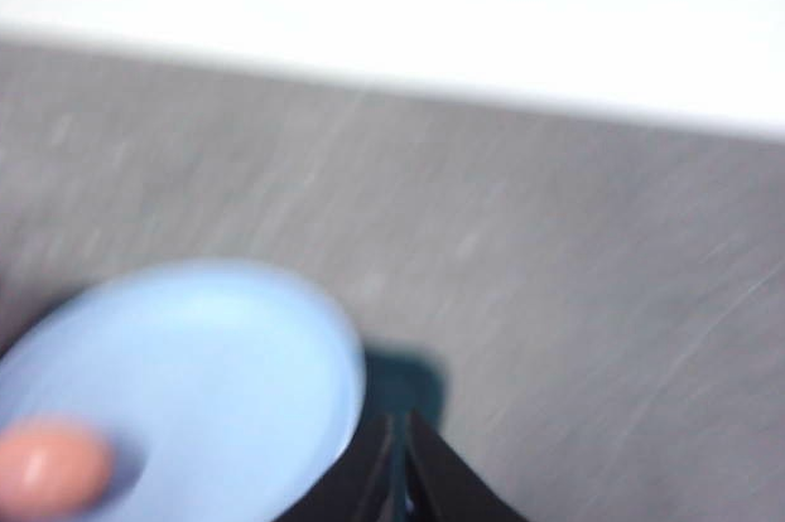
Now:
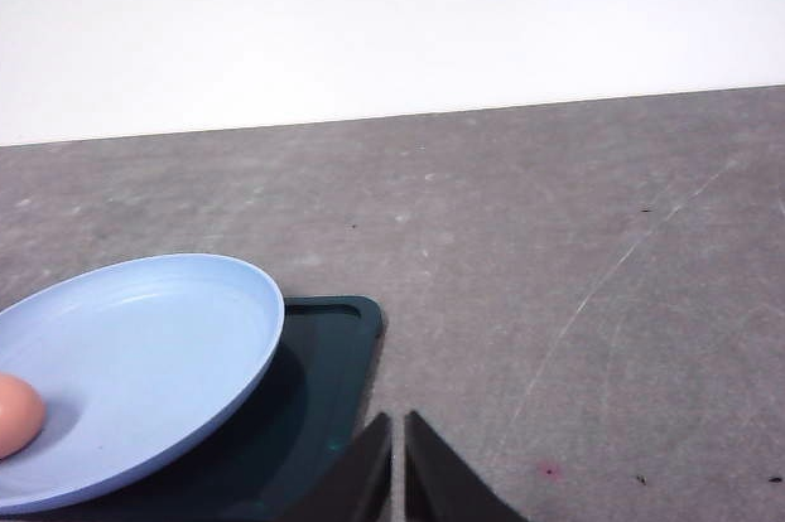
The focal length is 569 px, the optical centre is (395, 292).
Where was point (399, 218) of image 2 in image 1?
[463, 245]
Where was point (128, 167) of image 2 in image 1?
[170, 100]
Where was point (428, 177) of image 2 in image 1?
[494, 190]
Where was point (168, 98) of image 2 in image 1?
[218, 22]
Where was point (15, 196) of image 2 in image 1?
[48, 116]
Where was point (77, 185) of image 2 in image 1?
[116, 117]
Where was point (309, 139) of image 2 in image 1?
[368, 104]
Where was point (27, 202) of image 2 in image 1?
[62, 130]
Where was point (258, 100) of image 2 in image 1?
[317, 43]
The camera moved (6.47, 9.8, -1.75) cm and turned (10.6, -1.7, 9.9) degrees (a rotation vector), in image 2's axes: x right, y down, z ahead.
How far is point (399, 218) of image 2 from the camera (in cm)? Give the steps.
Match in image 1: (463, 245)
Lens distortion: small
Corrected for the turn = (463, 245) rotated by (-10.6, 1.7, -9.9) degrees = (480, 338)
Disparity in y = 338 - 218 = 120 px
Pixels from centre = 338 - 292 = 46 px
Depth = (focal length · move down - pixels from centre · move ahead) / disparity = (569 · 9.8 - 46 · (-1.75)) / 120 = (5576.2 - (-80.5)) / 120 = 5656.7 / 120 = 47.1 cm
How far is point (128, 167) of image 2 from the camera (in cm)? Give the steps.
Match in image 1: (170, 100)
Lens distortion: small
Corrected for the turn = (170, 100) rotated by (-10.6, 1.7, -9.9) degrees = (178, 250)
Disparity in y = 250 - 167 = 83 px
Pixels from centre = 250 - 292 = -42 px
Depth = (focal length · move down - pixels from centre · move ahead) / disparity = (569 · 9.8 - (-42) · (-1.75)) / 83 = (5576.2 - 73.5) / 83 = 5502.7 / 83 = 66.3 cm
